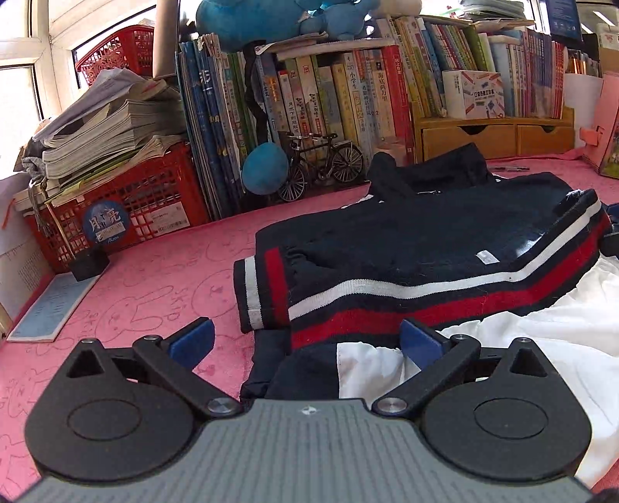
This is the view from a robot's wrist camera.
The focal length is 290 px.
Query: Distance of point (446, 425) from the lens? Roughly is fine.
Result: 5 cm.
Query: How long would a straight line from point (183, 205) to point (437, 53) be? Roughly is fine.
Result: 54 cm.
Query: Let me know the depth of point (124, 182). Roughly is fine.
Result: 37 cm.
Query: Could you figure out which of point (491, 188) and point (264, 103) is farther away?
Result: Point (264, 103).
